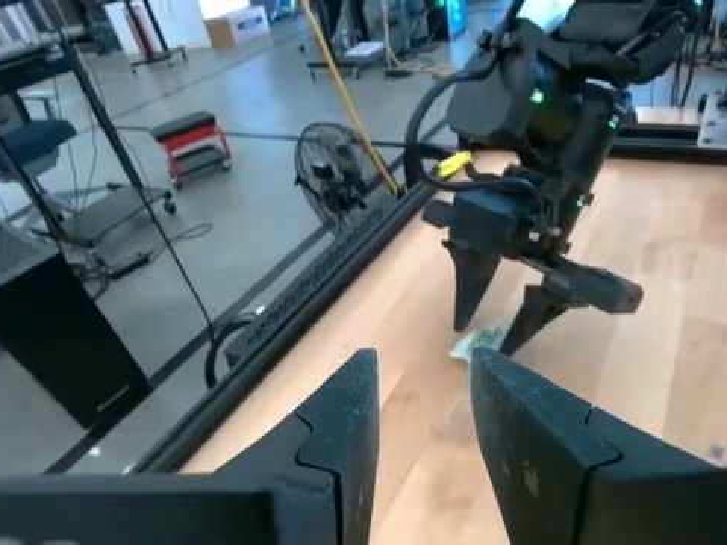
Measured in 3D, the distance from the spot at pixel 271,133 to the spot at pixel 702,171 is 338 centimetres.
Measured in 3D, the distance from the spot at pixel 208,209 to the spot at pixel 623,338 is 271 centimetres.
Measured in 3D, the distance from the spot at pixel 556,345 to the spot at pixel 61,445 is 179 centimetres.
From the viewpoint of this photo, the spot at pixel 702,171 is 56 centimetres away.
